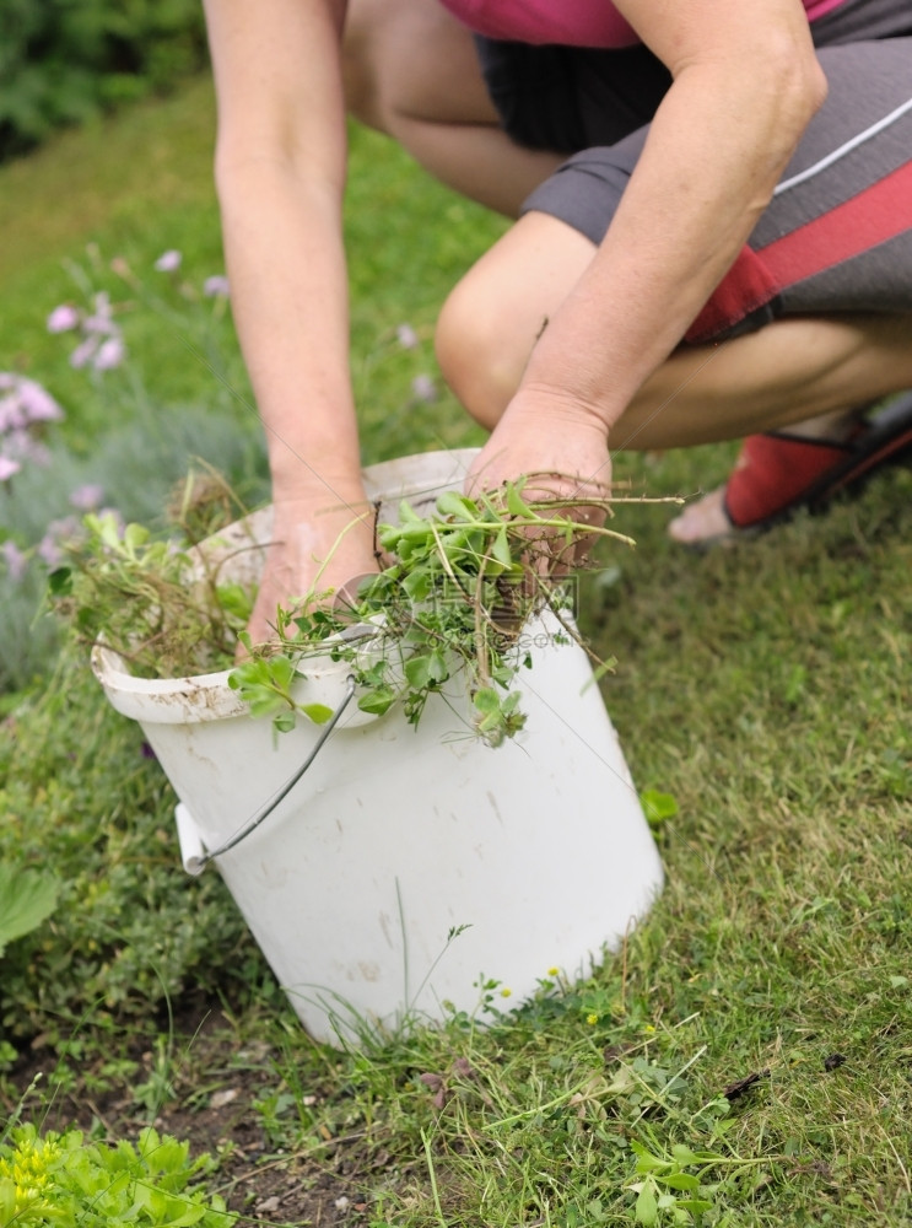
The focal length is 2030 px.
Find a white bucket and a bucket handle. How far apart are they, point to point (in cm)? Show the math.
White bucket: pixel (408, 823), depth ~ 116.2 cm
Bucket handle: pixel (280, 795), depth ~ 113.8 cm
Offset across the image ~ 7.3 cm
Depth offset = 116.2 - 113.8 = 2.4 cm
Total distance = sqrt(offset across the image**2 + depth offset**2) = sqrt(7.3**2 + 2.4**2) = 7.7 cm
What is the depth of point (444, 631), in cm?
107.4
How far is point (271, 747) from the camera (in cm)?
113.9
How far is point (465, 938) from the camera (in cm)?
120.0
